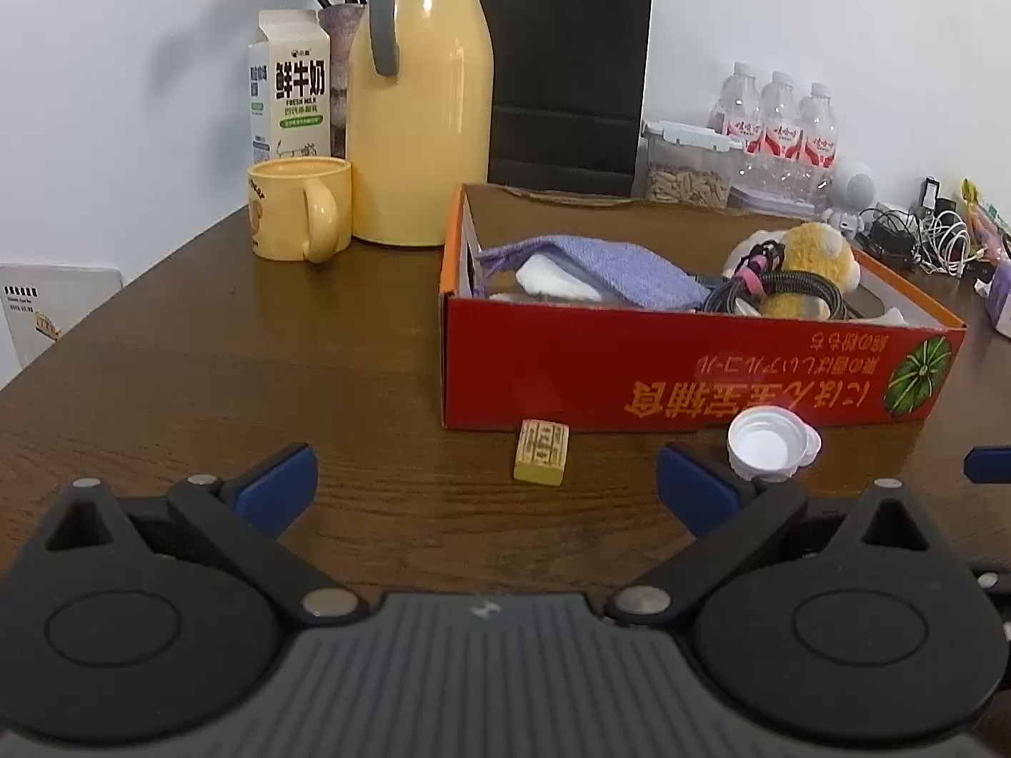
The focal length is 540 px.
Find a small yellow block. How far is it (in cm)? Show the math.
Pixel: (541, 451)
Edge pixels: (516, 449), (567, 456)
Span in pixels = √((567 - 516)² + (456 - 449)²) = 51 px
Physical span ≈ 2.2 cm
Depth = focal length · physical span / span in pixels = 540 · 2.2 / 51 = 23.3 cm
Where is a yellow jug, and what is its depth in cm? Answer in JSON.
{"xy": [420, 110], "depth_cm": 43.2}
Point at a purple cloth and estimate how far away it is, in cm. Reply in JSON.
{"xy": [606, 274], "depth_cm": 28.6}
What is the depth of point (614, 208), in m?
0.432
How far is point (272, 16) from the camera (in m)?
0.477
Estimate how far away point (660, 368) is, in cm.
23.5
